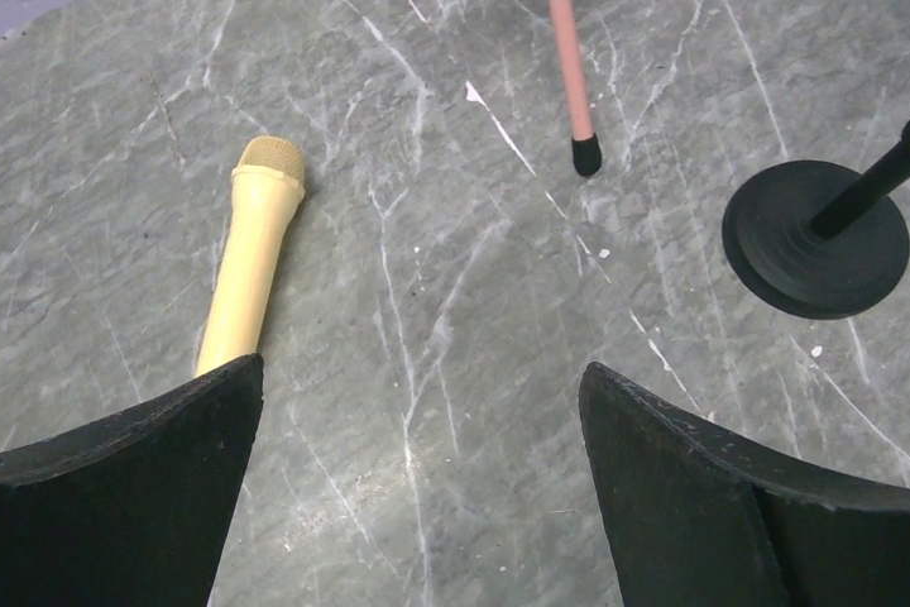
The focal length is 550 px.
In the left-right direction, the pale yellow microphone is displaced from the claw by 10.9 centimetres to the left.
In the left-right direction, the round-based stand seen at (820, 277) is displaced from the claw by 24.0 centimetres to the right.
The gripper's remaining advance to be level with the pale yellow microphone is 21.4 centimetres.
The fingertips would draw level with the round-based stand after a forward move of 14.8 centimetres.
